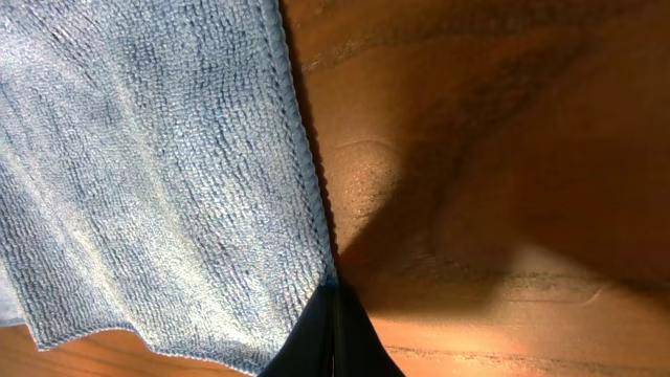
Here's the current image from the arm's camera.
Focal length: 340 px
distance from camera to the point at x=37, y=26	9.9 centimeters.
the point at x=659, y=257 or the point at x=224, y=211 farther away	The point at x=224, y=211.
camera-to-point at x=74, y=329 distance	15.7 centimeters.
